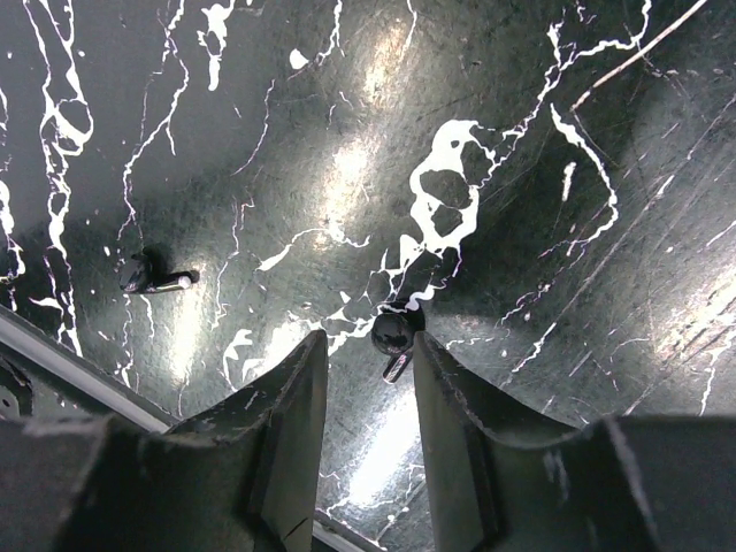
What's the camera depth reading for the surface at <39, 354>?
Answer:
268 millimetres
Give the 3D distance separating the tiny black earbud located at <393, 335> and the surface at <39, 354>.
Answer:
235 millimetres
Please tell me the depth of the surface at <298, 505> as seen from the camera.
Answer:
95 millimetres
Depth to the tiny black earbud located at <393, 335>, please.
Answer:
161 millimetres
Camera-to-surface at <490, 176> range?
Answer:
136 millimetres
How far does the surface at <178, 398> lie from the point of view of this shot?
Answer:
236 millimetres
